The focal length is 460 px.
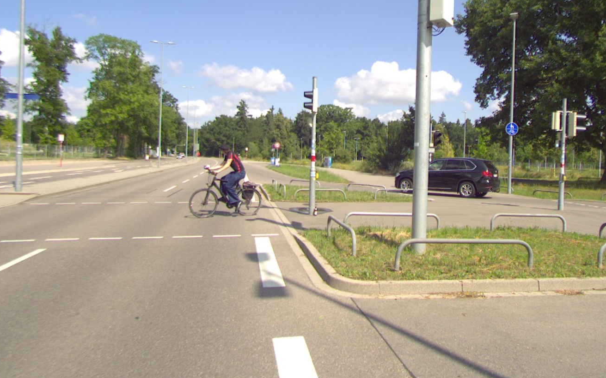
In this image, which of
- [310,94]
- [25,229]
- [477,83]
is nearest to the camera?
[25,229]

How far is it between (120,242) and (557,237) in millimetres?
7677

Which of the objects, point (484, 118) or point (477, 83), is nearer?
point (477, 83)

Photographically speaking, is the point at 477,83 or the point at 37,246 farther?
the point at 477,83

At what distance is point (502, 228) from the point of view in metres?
9.34

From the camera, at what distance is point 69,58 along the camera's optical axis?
7699 cm

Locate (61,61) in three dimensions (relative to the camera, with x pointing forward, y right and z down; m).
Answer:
(76.58, -39.44, -20.30)

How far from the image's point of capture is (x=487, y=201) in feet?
56.4

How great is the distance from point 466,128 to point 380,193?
51853mm

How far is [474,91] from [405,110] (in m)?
8.88

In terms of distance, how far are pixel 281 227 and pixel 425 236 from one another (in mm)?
3174

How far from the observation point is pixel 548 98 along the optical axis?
81.1 ft

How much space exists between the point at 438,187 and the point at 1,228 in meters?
16.2

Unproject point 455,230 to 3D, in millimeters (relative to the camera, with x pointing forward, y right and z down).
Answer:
(8568, 2880, 744)

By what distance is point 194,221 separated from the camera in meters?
10.5

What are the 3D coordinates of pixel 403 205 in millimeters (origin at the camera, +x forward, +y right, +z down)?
(14564, 3228, 493)

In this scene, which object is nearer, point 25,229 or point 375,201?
point 25,229

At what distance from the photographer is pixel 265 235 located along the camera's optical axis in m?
8.61

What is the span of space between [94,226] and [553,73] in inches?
955

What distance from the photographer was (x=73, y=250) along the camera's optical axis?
23.9 ft

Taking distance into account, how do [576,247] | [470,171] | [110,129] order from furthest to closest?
[110,129] > [470,171] > [576,247]

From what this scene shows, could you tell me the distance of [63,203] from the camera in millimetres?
14256

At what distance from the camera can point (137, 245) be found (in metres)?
7.71
